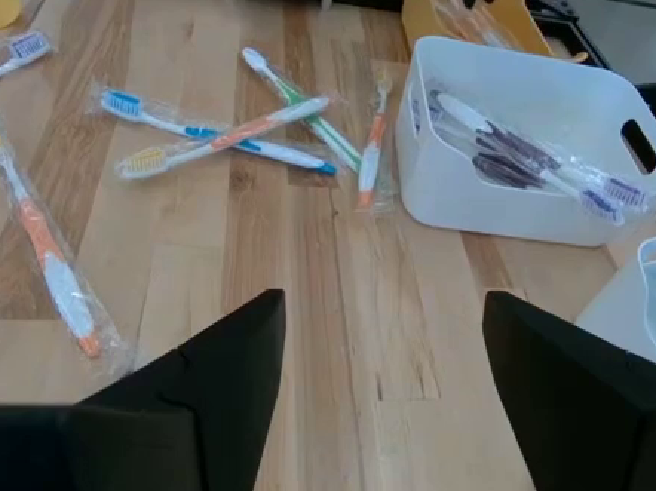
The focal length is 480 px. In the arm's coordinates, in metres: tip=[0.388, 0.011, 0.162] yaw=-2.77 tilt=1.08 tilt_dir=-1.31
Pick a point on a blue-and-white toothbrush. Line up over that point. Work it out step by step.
Blue-and-white toothbrush: pixel (123, 104)
Going straight down, the gripper lands at: (289, 487)
Offset right in the picture ≈ -0.149 m
Offset up in the picture ≈ 0.259 m
Picture right, in the arm's axes = (cos(yaw), sin(yaw)) = (cos(-2.77), sin(-2.77)) = (-0.932, -0.363)
Picture up, in the arm's axes = (-sin(yaw), cos(yaw)) = (0.363, -0.932)
Move = offset right × picture right + offset up × picture up = -0.149 × (-0.932, -0.363) + 0.259 × (0.363, -0.932) = (0.233, -0.187) m
Target = tip + move = (0.388, 0.011) + (0.233, -0.187) = (0.621, -0.176) m
Distance to move = √(0.233² + (-0.187)²) = 0.299 m
Lined up already (within 0.02 m)? 0.299 ≥ 0.02, so no
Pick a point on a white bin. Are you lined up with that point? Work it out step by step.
White bin: pixel (569, 101)
Going straight down, the gripper lands at: (289, 487)
Offset right in the picture ≈ 0.221 m
Offset up in the picture ≈ 0.305 m
Picture right, in the arm's axes = (cos(yaw), sin(yaw)) = (cos(-2.77), sin(-2.77)) = (-0.932, -0.363)
Picture up, in the arm's axes = (-sin(yaw), cos(yaw)) = (0.363, -0.932)
Move = offset right × picture right + offset up × picture up = 0.221 × (-0.932, -0.363) + 0.305 × (0.363, -0.932) = (-0.095, -0.364) m
Target = tip + move = (0.388, 0.011) + (-0.095, -0.364) = (0.293, -0.353) m
Distance to move = √((-0.095)² + (-0.364)²) = 0.376 m
Lined up (within 0.02 m)? 0.376 ≥ 0.02, so no
